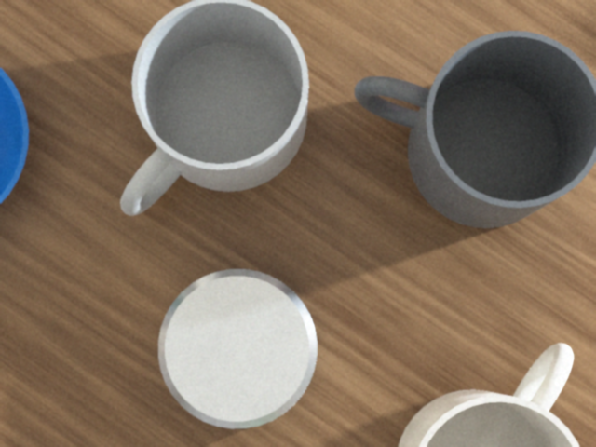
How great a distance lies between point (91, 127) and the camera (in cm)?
68.3

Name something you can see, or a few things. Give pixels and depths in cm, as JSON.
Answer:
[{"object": "can", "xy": [237, 348], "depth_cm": 63.5}]

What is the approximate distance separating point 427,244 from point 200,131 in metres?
0.144

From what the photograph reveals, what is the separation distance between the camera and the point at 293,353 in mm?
634

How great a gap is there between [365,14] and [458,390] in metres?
0.221

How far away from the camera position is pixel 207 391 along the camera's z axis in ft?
2.074

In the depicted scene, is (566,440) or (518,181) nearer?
(566,440)

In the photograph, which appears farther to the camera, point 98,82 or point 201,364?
point 98,82

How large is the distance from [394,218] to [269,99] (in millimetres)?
98

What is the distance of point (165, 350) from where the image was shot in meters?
0.634

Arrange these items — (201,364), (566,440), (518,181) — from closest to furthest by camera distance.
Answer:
1. (566,440)
2. (201,364)
3. (518,181)

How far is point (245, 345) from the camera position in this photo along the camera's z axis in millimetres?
635

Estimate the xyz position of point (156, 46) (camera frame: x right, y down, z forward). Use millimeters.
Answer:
(-73, -92, 622)

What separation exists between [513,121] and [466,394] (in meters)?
0.161

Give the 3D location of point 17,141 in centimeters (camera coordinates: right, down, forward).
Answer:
(-15.5, -4.6, 66.2)

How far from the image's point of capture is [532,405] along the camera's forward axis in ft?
1.899

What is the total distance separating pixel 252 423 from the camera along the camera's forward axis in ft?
2.075

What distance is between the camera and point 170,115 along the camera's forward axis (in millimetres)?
679
